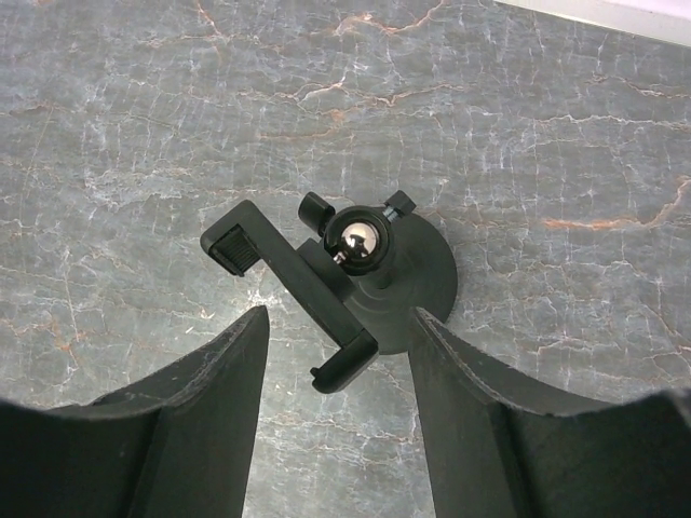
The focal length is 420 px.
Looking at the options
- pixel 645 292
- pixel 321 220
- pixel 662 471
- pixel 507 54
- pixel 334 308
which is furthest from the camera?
pixel 507 54

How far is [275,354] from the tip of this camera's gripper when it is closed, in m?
0.199

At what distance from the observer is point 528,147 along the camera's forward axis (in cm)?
32.8

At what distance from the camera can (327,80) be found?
36.0 centimetres

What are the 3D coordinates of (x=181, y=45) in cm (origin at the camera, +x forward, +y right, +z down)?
(38.7, -15.0, -19.8)

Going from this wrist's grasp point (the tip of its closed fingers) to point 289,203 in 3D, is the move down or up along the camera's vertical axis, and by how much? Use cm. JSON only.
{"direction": "up", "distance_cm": 6.7}

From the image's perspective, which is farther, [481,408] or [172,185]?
[172,185]

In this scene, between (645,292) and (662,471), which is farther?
(645,292)

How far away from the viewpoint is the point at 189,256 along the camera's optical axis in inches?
14.01

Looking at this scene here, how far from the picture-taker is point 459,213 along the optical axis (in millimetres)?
328

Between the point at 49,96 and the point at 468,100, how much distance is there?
1.275 feet

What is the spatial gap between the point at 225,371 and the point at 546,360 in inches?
10.85

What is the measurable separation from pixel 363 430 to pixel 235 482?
22.6 centimetres

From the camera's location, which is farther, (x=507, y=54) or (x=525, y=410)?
(x=507, y=54)

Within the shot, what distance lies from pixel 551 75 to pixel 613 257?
0.152m

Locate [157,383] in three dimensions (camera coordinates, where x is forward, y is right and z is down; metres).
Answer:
(0.085, -0.038, 0.025)

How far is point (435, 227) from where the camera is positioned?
0.329 m

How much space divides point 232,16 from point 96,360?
1.076ft

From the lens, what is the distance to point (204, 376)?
0.290ft

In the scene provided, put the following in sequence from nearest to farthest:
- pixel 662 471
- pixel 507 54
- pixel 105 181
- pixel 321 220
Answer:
pixel 662 471 < pixel 321 220 < pixel 507 54 < pixel 105 181

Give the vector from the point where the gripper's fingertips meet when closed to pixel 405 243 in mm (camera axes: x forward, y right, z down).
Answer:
(165, 48, -33)

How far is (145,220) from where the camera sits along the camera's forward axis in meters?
0.367

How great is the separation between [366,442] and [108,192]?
0.308 m

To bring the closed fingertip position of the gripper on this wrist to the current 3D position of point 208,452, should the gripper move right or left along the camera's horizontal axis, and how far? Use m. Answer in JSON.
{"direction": "left", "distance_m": 0.025}

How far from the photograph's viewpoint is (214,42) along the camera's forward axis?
382 mm

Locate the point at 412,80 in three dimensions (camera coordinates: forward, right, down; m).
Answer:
(0.349, 0.058, -0.149)

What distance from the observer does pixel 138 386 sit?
0.083 meters
